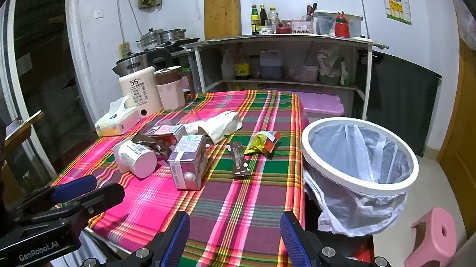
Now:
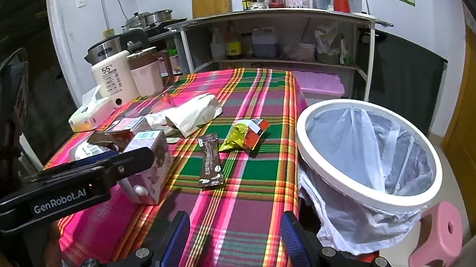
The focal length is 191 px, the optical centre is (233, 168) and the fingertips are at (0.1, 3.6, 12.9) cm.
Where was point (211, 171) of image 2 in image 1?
[240, 166]
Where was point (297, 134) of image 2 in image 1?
[302, 143]
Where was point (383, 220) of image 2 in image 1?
[368, 203]
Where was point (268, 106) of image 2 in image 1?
[279, 122]
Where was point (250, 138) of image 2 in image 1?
[268, 144]
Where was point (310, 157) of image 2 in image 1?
[312, 159]
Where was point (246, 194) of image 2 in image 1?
[267, 182]
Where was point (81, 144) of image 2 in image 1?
[125, 143]
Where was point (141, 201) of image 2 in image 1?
[187, 186]
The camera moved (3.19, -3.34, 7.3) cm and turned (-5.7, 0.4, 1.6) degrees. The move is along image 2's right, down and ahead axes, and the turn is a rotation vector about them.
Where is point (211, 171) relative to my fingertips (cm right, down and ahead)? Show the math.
Same point in image 1: (240, 166)
Lens distortion: small
Without the rotation = (240, 166) rotated by (5.7, -0.4, -1.6) degrees = (238, 147)
Shift in x = 238 - 211 = 27 px
Pixels from centre = 238 - 233 = 5 px
Depth = (focal length × move right - pixels from centre × move ahead) / shift = (191 × 3.19 - 5 × 7.3) / 27 = (609.29 - 36.5) / 27 = 572.79 / 27 = 21.2 cm
Right of the camera = (x - centre x) × depth / focal length = (211 - 233) × 21.2 / 191 = -2.4 cm
Down from the camera = (y - centre y) × depth / focal length = (171 - 168) × 21.2 / 191 = 0.3 cm
From the fingertips = (right, down, depth) - fingertips = (-2.4, 0.3, 21.2) - (0.1, 3.6, 12.9) = (-2.5, -3.3, 8.3) cm
If I closed now, would that point be between the fingertips? no
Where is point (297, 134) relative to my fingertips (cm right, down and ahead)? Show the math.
Same point in image 1: (302, 143)
Lens distortion: small
Without the rotation = (302, 143) rotated by (5.7, -0.4, -1.6) degrees = (301, 121)
Shift in y = 121 - 134 = -13 px
Pixels from centre = 121 - 168 = -47 px
Depth = (focal length × move down - pixels from centre × move ahead) / shift = (191 × (-3.34) - (-47) × 7.3) / (-13) = (-637.94 - (-343.1)) / (-13) = -294.84 / (-13) = 22.7 cm
Right of the camera ≈ 8.0 cm
Down from the camera ≈ -4.2 cm
From the fingertips = (right, down, depth) - fingertips = (8.0, -4.2, 22.7) - (0.1, 3.6, 12.9) = (7.9, -7.8, 9.8) cm
If I closed now, would that point be between the fingertips? no
